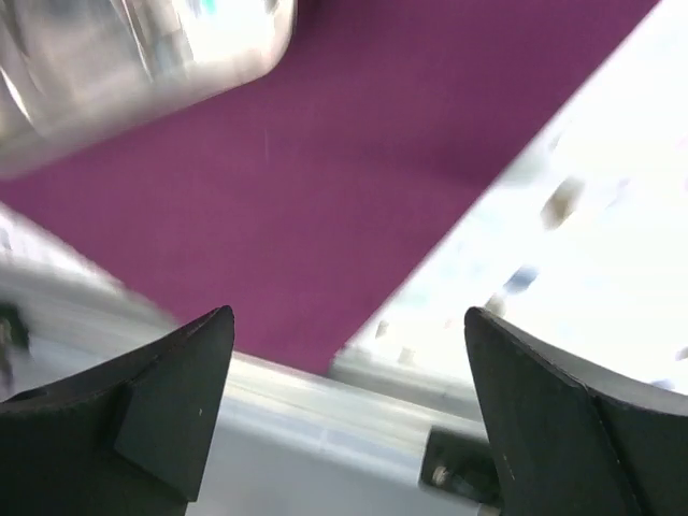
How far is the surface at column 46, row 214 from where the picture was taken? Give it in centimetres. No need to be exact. The camera is 32 centimetres from the surface at column 46, row 214.
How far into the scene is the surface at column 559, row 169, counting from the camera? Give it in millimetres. 185 millimetres or so.
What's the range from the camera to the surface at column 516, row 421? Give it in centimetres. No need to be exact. It's about 10 centimetres away.
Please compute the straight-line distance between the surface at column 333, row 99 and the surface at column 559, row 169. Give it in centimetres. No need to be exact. I get 11 centimetres.
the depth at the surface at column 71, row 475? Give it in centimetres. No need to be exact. 6 centimetres.
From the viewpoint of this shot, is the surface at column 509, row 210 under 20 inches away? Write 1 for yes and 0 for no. 1
